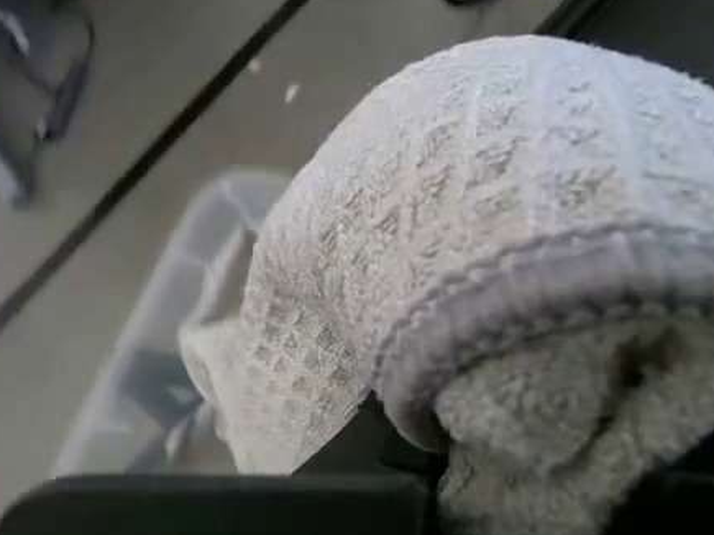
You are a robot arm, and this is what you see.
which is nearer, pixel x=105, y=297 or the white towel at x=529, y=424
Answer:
The white towel at x=529, y=424
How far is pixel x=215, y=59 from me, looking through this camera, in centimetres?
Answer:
173.4 centimetres
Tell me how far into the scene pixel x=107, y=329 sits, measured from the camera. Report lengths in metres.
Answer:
1.560 metres
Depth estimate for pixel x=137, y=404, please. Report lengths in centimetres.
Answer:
26.5 centimetres
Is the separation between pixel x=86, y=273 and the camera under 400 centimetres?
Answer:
Yes
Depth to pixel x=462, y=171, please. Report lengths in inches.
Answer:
2.6 inches
